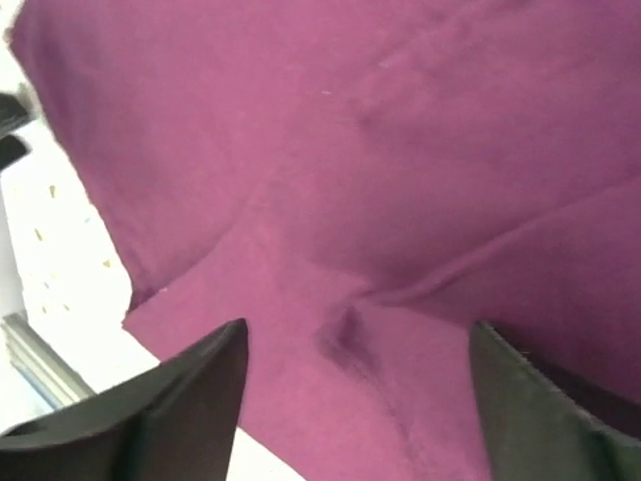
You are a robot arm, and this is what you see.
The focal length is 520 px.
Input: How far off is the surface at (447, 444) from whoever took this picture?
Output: About 0.166 m.
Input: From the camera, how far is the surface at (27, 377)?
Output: About 0.616 m.
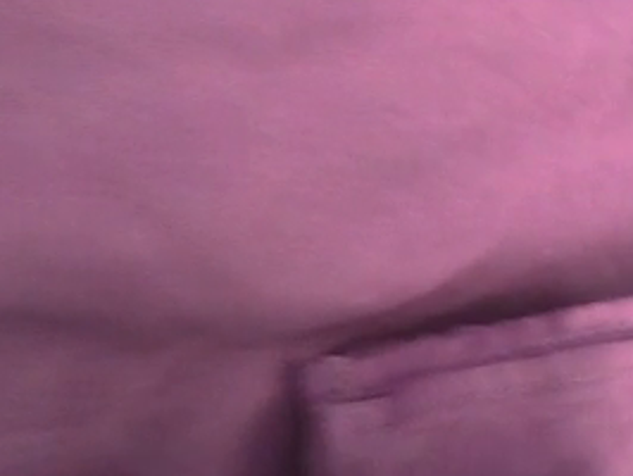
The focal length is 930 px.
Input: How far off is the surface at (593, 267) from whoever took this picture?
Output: About 0.201 m.
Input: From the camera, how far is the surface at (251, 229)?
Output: About 0.156 m.
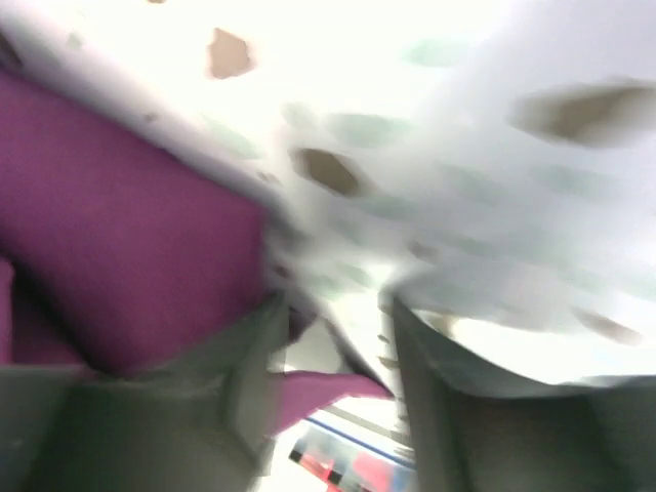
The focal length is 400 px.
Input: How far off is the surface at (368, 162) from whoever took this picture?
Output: About 0.100 m.
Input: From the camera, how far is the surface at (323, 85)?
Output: About 0.088 m.
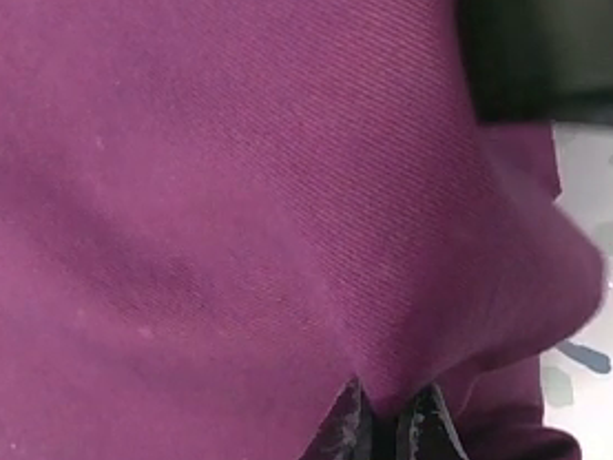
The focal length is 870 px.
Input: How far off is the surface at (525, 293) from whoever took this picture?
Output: About 0.145 m.
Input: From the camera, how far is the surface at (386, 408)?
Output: About 0.128 m.
